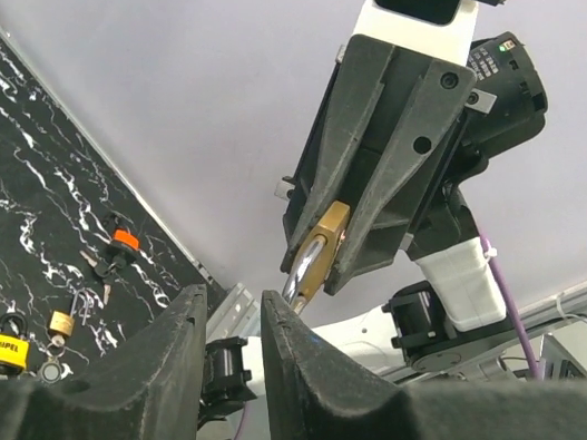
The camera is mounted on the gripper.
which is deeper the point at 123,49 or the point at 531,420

The point at 123,49.

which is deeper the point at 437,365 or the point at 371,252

The point at 437,365.

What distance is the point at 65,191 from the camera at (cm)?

72 cm.

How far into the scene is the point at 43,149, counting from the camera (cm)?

73 cm.

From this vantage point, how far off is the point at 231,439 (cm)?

71 cm.

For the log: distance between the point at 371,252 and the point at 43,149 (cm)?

67 cm.

